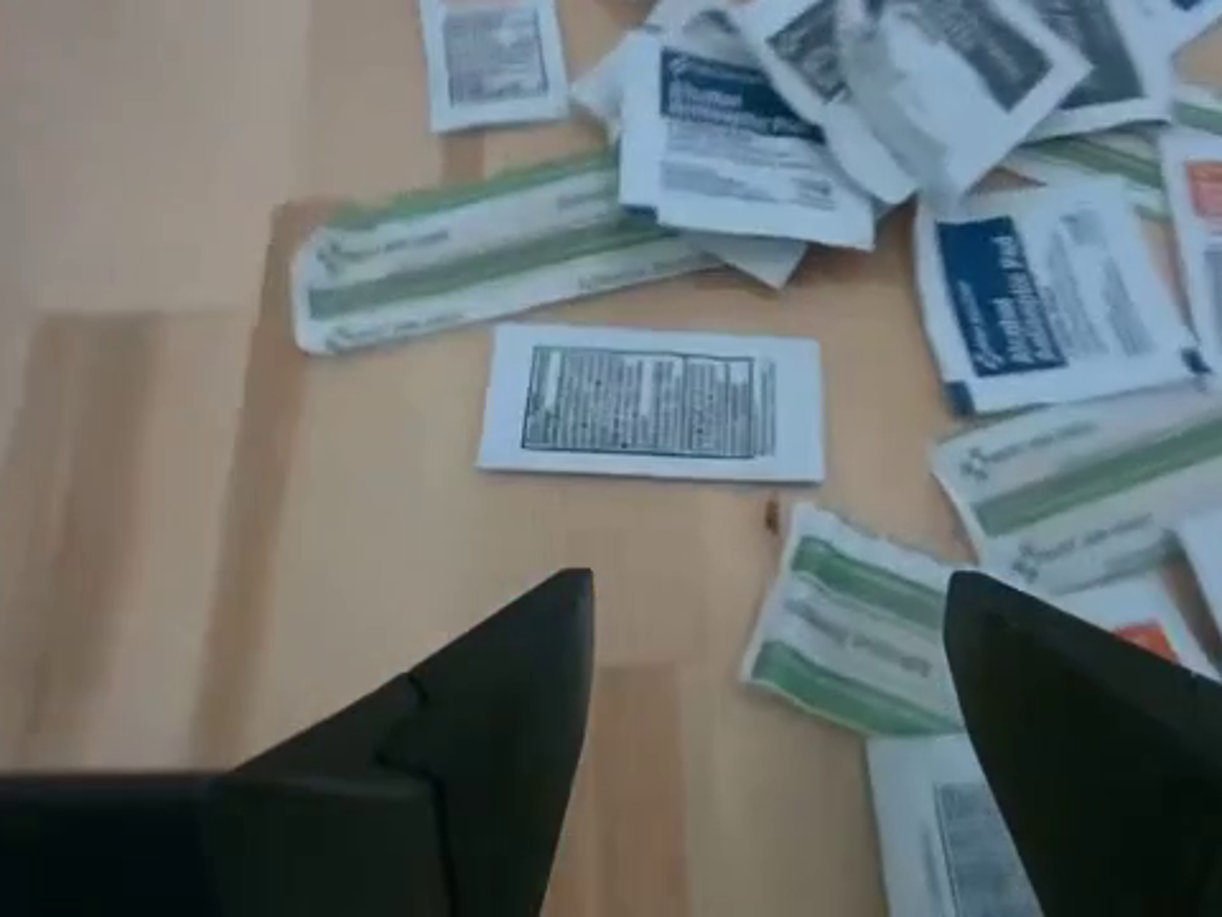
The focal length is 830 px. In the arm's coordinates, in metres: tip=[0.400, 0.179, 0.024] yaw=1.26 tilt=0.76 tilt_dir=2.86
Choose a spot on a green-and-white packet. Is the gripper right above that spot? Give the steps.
Green-and-white packet: pixel (849, 653)
Where the gripper would land: (761, 648)
Offset right in the picture ≈ 0.015 m
Offset up in the picture ≈ 0.000 m
Picture right, in the arm's axes = (cos(yaw), sin(yaw)) = (cos(1.26), sin(1.26)) = (0.306, 0.952)
Picture up, in the arm's axes = (-sin(yaw), cos(yaw)) = (-0.952, 0.306)
Move = offset right × picture right + offset up × picture up = 0.015 × (0.306, 0.952) + 0.000 × (-0.952, 0.306) = (0.005, 0.014) m
Target = tip + move = (0.400, 0.179) + (0.005, 0.014) = (0.405, 0.193) m
Length of the move = √(0.005² + 0.014²) = 0.015 m
Lined up (within 0.02 m)? 0.015 < 0.02, so yes
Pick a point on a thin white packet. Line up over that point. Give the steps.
Thin white packet: pixel (497, 72)
Where the gripper would land: (761, 648)
Offset right in the picture ≈ -0.057 m
Offset up in the picture ≈ 0.129 m
Picture right, in the arm's axes = (cos(yaw), sin(yaw)) = (cos(1.26), sin(1.26)) = (0.306, 0.952)
Picture up, in the arm's axes = (-sin(yaw), cos(yaw)) = (-0.952, 0.306)
Move = offset right × picture right + offset up × picture up = -0.057 × (0.306, 0.952) + 0.129 × (-0.952, 0.306) = (-0.140, -0.015) m
Target = tip + move = (0.400, 0.179) + (-0.140, -0.015) = (0.260, 0.164) m
Length of the move = √((-0.140)² + (-0.015)²) = 0.141 m
Already lined up (within 0.02 m)? 0.141 ≥ 0.02, so no
